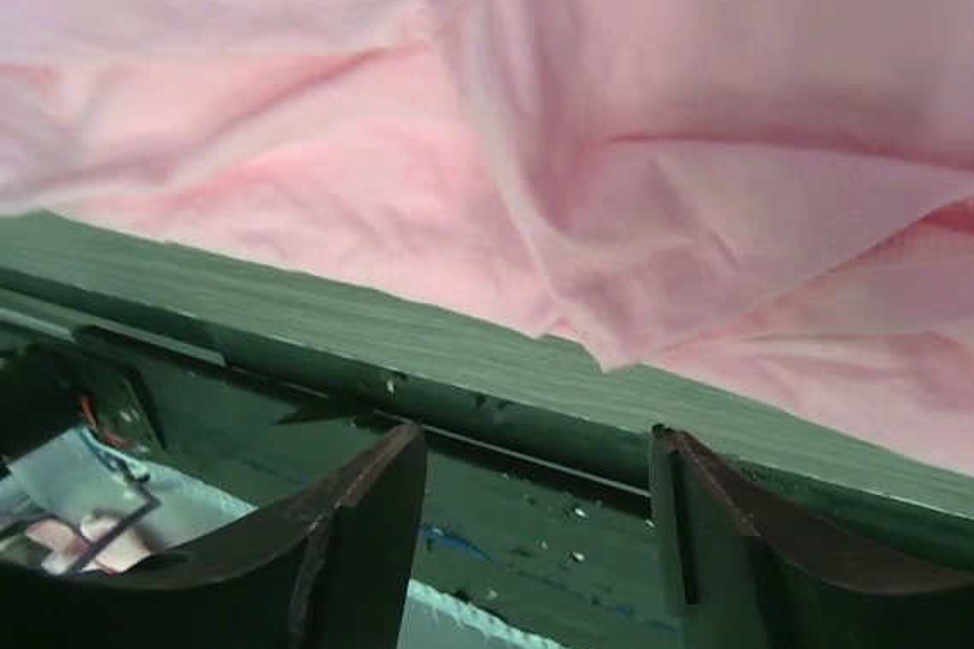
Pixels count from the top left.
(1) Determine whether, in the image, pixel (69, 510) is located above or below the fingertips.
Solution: Below.
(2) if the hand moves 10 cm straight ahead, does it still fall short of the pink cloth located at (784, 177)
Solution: Nope.
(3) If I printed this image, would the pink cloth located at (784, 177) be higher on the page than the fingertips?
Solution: Yep.
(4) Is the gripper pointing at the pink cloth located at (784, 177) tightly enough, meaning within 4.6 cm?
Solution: Nope.
